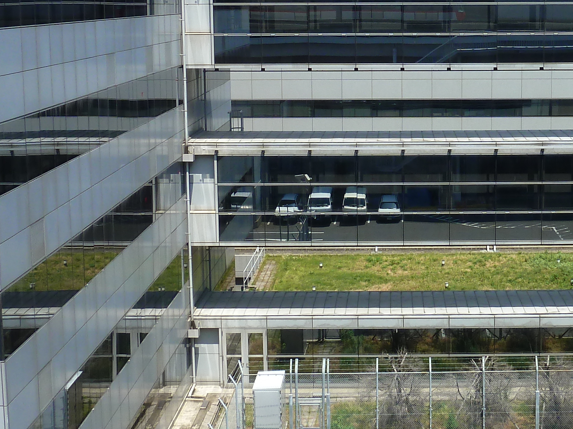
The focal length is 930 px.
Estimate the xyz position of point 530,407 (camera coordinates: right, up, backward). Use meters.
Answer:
(5.84, -4.61, -22.28)

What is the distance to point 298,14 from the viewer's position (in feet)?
79.0

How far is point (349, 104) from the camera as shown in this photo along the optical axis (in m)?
37.3

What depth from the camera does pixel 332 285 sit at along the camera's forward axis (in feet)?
108

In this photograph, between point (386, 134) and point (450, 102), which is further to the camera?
point (450, 102)

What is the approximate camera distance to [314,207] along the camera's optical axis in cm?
2529

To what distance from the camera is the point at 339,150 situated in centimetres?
2441

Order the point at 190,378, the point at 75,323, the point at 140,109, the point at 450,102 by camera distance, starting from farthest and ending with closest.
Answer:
the point at 450,102
the point at 190,378
the point at 140,109
the point at 75,323

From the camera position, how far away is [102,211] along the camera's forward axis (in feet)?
62.9

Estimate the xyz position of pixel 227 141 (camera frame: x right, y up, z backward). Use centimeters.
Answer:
(-155, 198, -2518)

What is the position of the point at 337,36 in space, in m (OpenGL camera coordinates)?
(1.33, 4.64, -24.05)

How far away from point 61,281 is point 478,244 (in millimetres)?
11836

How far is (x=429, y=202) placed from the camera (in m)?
25.2

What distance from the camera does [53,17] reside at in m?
16.4

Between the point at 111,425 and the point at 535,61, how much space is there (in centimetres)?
1349

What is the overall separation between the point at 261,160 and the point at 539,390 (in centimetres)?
958

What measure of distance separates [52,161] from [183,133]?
8.78 m

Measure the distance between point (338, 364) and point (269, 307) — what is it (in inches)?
96.0

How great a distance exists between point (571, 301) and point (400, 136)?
6543mm

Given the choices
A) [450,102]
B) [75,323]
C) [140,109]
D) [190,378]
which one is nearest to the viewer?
[75,323]

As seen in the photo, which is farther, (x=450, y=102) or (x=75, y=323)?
(x=450, y=102)

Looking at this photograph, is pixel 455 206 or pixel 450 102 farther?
pixel 450 102

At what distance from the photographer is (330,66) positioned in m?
24.3
